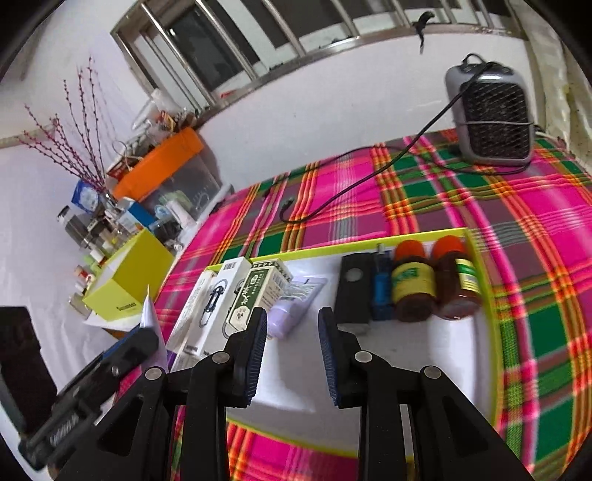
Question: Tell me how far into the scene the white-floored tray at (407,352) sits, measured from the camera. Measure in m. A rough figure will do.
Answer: 0.13 m

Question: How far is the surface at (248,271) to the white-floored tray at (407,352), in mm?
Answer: 162 mm

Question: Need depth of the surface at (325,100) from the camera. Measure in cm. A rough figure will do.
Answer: 46 cm

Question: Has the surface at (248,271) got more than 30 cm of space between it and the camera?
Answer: nope

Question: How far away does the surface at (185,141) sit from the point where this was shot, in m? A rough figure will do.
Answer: 0.48 m

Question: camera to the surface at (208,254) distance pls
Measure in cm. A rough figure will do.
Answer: 38 cm

